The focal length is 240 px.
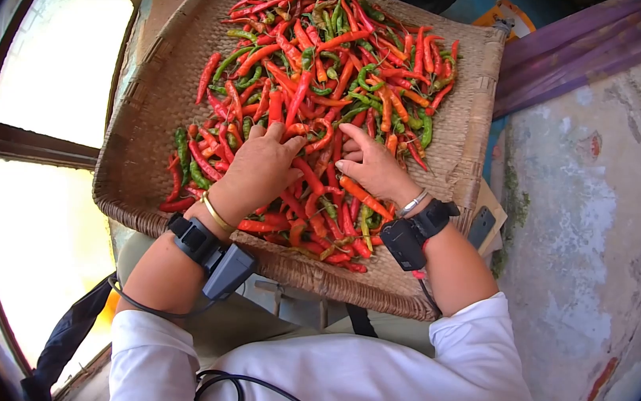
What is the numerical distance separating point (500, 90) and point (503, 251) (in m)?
0.57

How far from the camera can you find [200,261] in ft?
0.75

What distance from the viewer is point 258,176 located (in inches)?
10.24

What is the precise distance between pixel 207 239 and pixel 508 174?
85.9cm

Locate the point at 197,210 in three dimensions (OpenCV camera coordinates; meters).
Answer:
(-0.130, 0.011, 0.235)

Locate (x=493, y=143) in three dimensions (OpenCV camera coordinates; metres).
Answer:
(0.565, -0.183, 0.637)

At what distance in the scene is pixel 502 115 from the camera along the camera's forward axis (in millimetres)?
583

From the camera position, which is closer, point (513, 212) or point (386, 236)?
point (386, 236)

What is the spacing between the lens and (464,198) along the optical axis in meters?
0.33

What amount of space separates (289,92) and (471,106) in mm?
324

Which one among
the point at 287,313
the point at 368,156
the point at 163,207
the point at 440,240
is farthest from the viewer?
the point at 287,313

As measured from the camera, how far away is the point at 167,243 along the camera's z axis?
0.699ft

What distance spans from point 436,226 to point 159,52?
1.576ft

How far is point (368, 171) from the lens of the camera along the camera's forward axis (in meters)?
0.30

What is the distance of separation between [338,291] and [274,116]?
0.26m

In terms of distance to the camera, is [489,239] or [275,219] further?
[489,239]

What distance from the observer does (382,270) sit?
400 mm

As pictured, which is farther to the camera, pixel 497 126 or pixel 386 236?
pixel 497 126

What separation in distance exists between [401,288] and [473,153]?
0.26 metres

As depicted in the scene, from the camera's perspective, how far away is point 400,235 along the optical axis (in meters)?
0.27

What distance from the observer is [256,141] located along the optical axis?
286mm

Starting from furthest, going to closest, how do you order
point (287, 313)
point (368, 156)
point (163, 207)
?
point (287, 313) > point (163, 207) > point (368, 156)

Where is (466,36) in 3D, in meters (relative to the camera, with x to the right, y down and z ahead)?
(0.318, -0.358, 0.371)
